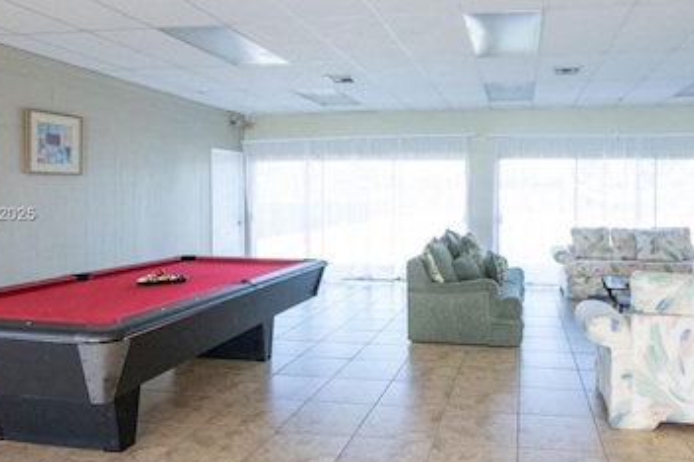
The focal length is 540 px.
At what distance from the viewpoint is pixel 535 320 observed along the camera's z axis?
556cm

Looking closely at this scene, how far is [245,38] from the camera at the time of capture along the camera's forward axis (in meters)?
4.51

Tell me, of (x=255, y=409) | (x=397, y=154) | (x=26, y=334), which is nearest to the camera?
(x=26, y=334)

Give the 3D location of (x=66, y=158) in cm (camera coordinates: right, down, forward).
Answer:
(-266, -71, 562)

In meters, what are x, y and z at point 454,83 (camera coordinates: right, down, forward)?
(1.24, -1.67, 6.01)

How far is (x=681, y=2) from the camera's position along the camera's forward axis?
10.7 ft

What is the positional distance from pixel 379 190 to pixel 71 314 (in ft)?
19.0

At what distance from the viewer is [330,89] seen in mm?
6516

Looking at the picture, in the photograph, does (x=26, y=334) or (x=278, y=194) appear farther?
(x=278, y=194)

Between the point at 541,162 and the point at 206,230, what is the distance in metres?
4.93

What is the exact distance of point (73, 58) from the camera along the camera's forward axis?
5340 mm

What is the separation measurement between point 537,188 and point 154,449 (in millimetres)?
6233

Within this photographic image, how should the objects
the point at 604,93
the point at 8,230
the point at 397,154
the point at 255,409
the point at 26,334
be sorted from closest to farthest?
the point at 26,334, the point at 255,409, the point at 8,230, the point at 604,93, the point at 397,154

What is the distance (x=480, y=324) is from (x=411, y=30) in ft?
8.19

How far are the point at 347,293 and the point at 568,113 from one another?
159 inches

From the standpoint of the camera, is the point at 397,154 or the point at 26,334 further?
the point at 397,154

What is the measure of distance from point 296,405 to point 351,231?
5.10 m

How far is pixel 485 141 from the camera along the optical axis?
7852mm

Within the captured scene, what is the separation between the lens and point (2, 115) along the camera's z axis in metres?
5.06

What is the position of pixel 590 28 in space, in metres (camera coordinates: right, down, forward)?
(1.85, -1.53, 3.86)

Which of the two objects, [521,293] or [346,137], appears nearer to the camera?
[521,293]

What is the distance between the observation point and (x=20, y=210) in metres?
5.22

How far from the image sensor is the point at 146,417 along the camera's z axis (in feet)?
11.4
